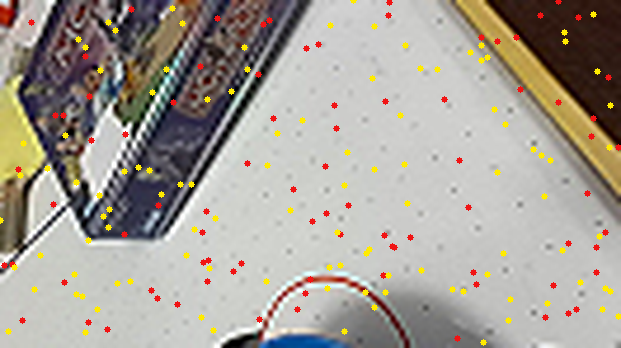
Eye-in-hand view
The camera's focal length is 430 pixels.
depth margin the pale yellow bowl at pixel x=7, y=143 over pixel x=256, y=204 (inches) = 11.4
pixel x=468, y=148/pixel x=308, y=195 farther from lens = pixel x=308, y=195
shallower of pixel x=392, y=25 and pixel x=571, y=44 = pixel x=392, y=25
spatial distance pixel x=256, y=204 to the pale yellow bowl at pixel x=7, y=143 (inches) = 19.3
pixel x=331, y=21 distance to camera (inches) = 12.7
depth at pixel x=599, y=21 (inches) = 33.9
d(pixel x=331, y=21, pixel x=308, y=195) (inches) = 5.3
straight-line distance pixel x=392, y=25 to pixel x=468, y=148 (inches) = 4.1
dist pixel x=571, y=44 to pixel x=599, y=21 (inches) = 2.6
